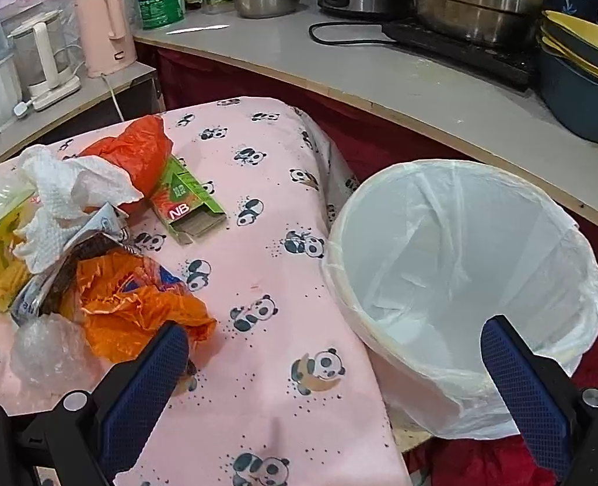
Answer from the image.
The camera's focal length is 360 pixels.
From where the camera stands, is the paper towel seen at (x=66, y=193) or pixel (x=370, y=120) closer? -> the paper towel seen at (x=66, y=193)
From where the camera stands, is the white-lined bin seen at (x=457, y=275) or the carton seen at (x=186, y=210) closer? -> the carton
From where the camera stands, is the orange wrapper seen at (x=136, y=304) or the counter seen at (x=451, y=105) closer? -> the orange wrapper
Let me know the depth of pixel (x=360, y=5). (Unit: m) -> 0.669m
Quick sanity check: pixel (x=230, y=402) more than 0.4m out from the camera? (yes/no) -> no
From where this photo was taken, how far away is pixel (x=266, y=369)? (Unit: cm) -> 23.5cm
